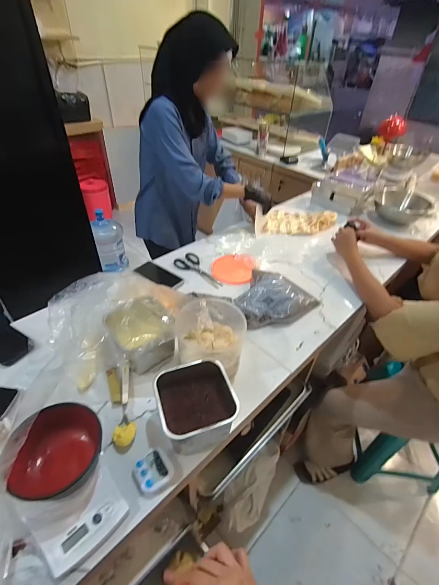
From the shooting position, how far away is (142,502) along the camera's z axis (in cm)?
50.1

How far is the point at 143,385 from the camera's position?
67.2 cm

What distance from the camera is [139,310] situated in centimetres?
65.6

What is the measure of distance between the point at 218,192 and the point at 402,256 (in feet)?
2.425

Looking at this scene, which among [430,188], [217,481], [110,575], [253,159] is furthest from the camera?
[253,159]

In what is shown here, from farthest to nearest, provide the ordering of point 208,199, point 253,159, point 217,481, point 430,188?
1. point 253,159
2. point 430,188
3. point 208,199
4. point 217,481

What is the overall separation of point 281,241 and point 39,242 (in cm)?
119.1

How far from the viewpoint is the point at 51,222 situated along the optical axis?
4.859 ft

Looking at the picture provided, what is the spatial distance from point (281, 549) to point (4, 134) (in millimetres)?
1965

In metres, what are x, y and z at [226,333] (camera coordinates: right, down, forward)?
(0.016, 0.100, 0.728)

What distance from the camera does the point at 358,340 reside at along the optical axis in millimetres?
1307

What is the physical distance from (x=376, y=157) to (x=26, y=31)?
1803 mm

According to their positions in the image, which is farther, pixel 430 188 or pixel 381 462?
pixel 430 188

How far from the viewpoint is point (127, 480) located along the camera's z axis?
520 millimetres

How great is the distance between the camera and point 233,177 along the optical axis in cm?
131.7

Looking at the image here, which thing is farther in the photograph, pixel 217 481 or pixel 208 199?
pixel 208 199

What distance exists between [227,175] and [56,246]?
95.0cm

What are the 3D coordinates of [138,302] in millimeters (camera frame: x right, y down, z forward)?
(-184, 22, 671)

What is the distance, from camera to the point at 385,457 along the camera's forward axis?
48.71 inches

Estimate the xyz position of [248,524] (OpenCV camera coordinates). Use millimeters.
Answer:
(102, 831, 1059)

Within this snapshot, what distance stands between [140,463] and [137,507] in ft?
0.212

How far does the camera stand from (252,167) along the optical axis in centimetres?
205.5

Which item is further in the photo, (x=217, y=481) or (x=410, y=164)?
(x=410, y=164)
